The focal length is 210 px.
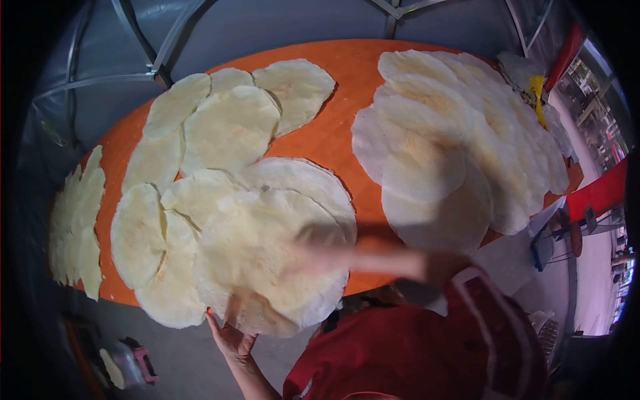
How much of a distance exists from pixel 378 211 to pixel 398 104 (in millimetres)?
369

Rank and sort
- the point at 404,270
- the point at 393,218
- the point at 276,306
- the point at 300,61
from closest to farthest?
the point at 404,270
the point at 276,306
the point at 393,218
the point at 300,61

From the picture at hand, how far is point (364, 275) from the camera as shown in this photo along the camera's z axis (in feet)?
1.51

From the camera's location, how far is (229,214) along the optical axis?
463mm

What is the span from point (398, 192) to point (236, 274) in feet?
1.45

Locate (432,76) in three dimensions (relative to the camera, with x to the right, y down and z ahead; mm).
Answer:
(425, -502, 638)

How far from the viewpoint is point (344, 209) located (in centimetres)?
48.4

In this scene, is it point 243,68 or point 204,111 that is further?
point 243,68

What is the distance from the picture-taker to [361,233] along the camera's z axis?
46.8 cm

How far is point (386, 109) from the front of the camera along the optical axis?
0.58m

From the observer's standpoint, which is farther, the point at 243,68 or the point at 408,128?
the point at 243,68

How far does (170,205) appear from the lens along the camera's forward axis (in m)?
0.48

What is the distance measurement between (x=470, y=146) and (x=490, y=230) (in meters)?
0.28

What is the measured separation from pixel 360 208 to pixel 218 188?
380 millimetres

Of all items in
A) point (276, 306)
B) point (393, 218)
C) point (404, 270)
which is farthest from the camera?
point (393, 218)

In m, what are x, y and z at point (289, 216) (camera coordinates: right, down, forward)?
(-0.091, 0.037, 0.480)

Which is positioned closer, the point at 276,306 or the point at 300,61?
the point at 276,306

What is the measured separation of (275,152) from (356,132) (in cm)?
23.5

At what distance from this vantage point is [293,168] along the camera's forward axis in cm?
52.1

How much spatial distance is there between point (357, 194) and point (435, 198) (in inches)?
8.41

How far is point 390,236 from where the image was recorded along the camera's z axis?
466 mm

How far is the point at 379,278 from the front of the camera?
451mm

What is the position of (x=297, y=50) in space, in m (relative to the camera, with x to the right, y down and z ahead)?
(-0.131, -0.642, 0.696)
